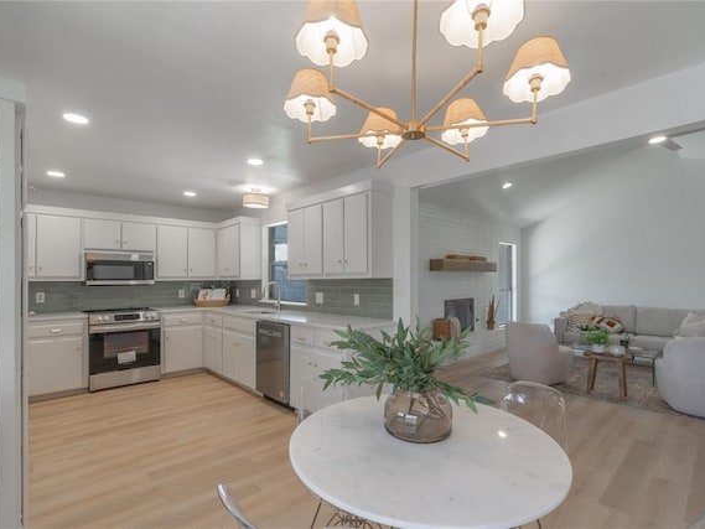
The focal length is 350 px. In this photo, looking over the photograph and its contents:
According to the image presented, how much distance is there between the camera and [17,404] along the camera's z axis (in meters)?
1.75

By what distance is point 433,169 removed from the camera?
126 inches

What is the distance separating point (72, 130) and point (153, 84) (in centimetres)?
116

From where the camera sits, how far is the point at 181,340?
4.78 m

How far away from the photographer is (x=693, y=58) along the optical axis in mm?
1889

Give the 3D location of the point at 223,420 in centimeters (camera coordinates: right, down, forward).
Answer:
(-121, 147, 333)

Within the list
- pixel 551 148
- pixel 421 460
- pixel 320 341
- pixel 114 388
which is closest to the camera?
pixel 421 460

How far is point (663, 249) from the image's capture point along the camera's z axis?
20.8 ft

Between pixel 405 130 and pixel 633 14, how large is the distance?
3.75ft

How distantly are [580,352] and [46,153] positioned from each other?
7.74m

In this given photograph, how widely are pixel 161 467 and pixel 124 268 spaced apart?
3.00m

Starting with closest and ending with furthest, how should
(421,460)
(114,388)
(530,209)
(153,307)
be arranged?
(421,460) < (114,388) < (153,307) < (530,209)

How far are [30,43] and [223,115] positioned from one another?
1032 millimetres

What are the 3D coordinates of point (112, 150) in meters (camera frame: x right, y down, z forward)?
(-2.14, -1.01, 3.14)

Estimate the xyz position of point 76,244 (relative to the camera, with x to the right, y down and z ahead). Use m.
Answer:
(-3.39, -0.24, 4.34)

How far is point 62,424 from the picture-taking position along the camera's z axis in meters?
3.22

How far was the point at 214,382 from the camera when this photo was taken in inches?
181

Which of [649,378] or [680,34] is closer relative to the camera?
[680,34]

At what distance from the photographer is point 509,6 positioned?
1.06 metres

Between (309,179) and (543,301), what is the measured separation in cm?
622

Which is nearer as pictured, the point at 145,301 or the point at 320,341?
the point at 320,341

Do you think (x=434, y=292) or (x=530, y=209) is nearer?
(x=434, y=292)

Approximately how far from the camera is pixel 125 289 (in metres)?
4.94
